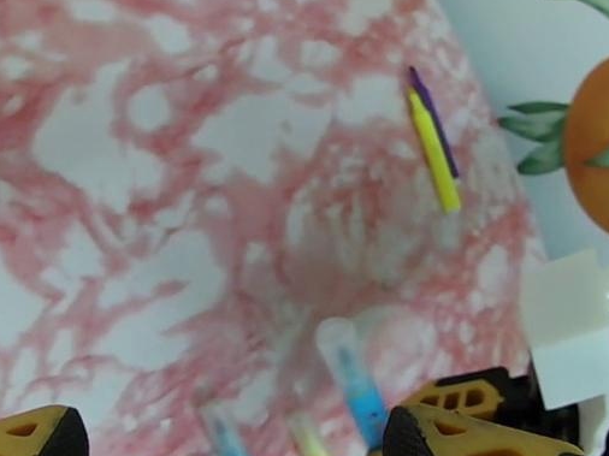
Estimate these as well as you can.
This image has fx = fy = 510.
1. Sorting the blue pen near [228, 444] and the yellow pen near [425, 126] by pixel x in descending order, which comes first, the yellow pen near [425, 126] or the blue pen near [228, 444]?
The yellow pen
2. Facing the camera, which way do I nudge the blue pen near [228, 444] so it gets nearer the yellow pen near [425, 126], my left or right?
Left
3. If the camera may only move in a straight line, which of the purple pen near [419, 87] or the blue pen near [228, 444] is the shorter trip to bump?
The blue pen
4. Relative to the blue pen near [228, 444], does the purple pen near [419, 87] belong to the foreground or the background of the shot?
The background
